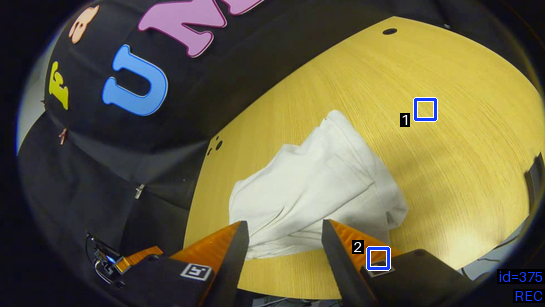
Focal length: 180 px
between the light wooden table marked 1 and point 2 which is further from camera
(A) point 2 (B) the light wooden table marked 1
B

